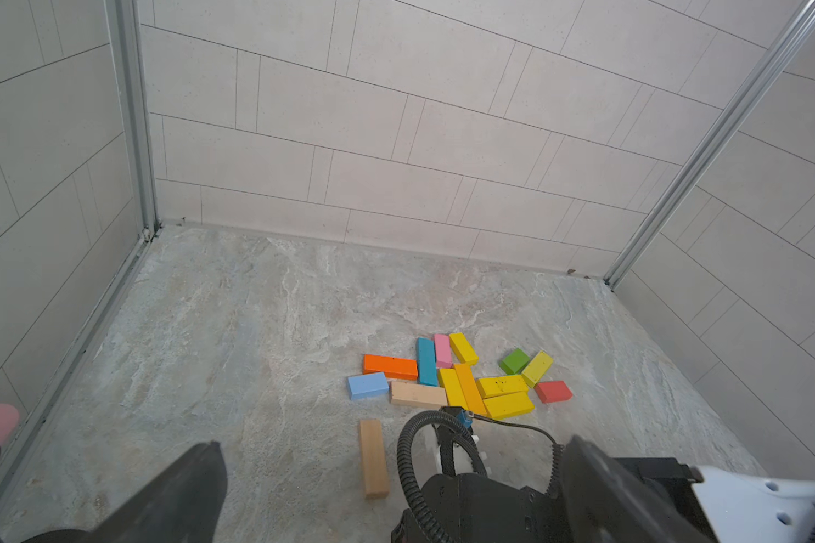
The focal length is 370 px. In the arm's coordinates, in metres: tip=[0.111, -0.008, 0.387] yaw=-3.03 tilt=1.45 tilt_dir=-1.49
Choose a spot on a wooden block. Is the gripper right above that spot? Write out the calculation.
Wooden block: pixel (372, 445)
Going straight down, the gripper lands: below the image
Offset right in the image ≈ 0.071 m
Offset up in the image ≈ 0.207 m
Image right, in the arm's axes = (cos(yaw), sin(yaw)) = (cos(-3.03), sin(-3.03)) = (-0.994, -0.111)
Image up, in the arm's axes = (-sin(yaw), cos(yaw)) = (0.111, -0.994)
Move = offset right · image right + offset up · image up = 0.071 · (-0.994, -0.111) + 0.207 · (0.111, -0.994) = (-0.048, -0.214) m
New position = tip + move = (0.111, -0.008) + (-0.048, -0.214) = (0.063, -0.222) m
Distance to move = √((-0.048)² + (-0.214)²) = 0.219 m
Lined up (within 0.02 m)? 0.219 ≥ 0.02, so no
